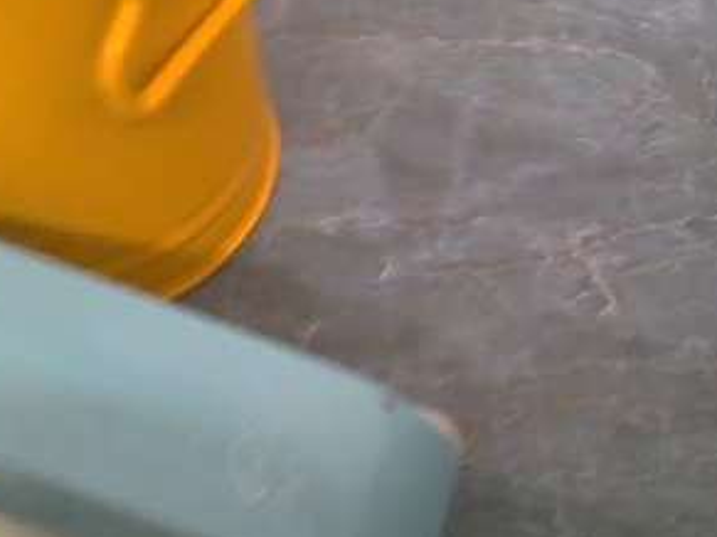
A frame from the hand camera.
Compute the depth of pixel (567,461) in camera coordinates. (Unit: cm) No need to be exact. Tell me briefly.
Approximately 19 cm.
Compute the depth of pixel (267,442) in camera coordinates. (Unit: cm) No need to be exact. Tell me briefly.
Approximately 14 cm.
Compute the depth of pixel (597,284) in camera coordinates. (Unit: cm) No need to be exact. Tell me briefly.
Approximately 21 cm.
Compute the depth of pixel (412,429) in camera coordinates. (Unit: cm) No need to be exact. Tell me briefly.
Approximately 15 cm.
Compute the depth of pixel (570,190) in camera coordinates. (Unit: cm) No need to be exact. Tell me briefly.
Approximately 22 cm.
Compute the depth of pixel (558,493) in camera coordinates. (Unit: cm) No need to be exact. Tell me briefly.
Approximately 19 cm.
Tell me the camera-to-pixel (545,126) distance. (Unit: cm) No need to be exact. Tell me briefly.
Roughly 23 cm from the viewpoint.
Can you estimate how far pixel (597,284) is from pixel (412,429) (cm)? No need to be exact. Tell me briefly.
About 8 cm.
